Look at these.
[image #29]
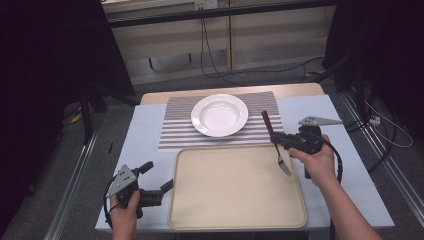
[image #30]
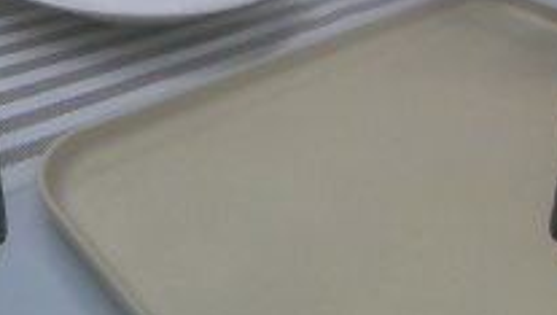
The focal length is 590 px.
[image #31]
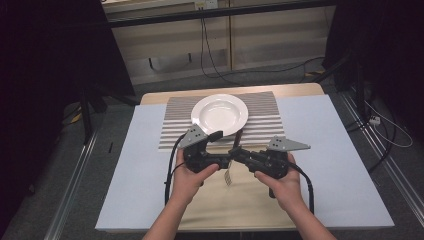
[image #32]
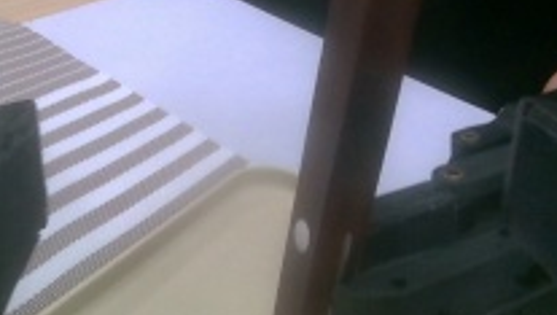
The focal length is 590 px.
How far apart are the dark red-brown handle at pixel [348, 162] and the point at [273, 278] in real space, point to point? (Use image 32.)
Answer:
20.2 cm.
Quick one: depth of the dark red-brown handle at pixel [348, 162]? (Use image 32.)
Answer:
10.7 cm.
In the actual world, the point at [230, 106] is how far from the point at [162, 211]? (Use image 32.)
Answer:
12.1 cm.
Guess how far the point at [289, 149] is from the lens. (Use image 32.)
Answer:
39.5 cm.
